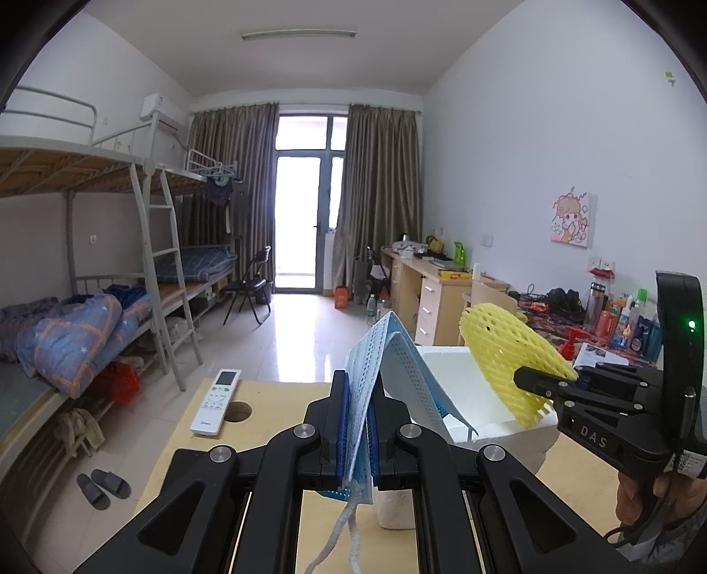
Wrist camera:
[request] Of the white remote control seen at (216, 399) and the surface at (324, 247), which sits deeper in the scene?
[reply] It's the surface at (324, 247).
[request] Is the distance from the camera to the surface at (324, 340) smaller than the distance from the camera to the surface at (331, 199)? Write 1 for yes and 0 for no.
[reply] 1
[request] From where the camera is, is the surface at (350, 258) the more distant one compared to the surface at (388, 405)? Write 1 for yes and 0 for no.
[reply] 1
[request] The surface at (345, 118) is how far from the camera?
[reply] It's about 3.16 m away.
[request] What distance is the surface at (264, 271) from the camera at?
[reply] About 3.46 m.
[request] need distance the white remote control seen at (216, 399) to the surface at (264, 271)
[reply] My estimate is 3.27 m.
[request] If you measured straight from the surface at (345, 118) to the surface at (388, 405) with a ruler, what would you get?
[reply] roughly 4.09 m
